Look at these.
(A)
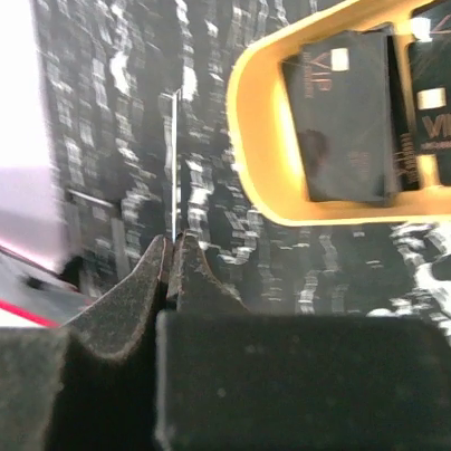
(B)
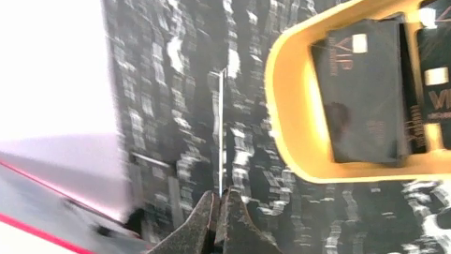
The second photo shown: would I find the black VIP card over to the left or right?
Right.

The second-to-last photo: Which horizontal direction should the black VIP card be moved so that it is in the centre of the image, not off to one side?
Left.

